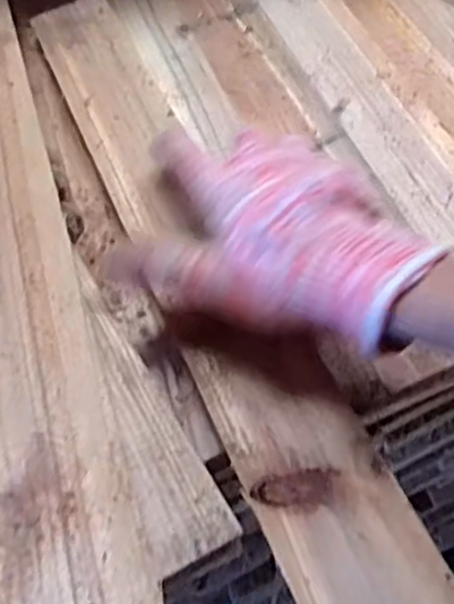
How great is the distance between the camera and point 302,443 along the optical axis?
0.327 metres

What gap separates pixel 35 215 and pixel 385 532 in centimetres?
22.2

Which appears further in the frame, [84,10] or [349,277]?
[84,10]

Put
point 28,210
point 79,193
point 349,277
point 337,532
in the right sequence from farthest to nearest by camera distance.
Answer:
point 79,193
point 28,210
point 337,532
point 349,277

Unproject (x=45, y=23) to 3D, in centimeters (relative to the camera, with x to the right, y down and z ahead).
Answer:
(-14.5, -22.3, 49.3)

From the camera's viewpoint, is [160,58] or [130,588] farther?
[160,58]

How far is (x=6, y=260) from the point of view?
0.313 m

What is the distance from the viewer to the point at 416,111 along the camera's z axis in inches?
16.62

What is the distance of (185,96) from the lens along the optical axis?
0.461 meters

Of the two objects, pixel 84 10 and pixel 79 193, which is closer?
pixel 79 193

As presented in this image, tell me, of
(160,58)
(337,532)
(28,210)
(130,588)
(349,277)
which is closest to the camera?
(130,588)

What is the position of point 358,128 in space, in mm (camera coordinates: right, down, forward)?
(90, -119, 423)

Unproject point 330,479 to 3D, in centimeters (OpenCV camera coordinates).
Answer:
(4.8, 7.6, 31.8)

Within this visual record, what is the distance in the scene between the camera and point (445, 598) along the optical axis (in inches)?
11.48

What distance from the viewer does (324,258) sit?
11.29 inches

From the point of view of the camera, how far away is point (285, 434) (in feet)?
1.082

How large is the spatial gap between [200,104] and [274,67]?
64 mm

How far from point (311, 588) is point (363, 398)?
90 mm

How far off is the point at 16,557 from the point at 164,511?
6.9 centimetres

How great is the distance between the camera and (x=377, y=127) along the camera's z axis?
1.382 ft

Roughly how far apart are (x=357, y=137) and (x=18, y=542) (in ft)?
0.988

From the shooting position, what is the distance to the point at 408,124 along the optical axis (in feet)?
1.374

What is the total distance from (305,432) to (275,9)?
337 millimetres
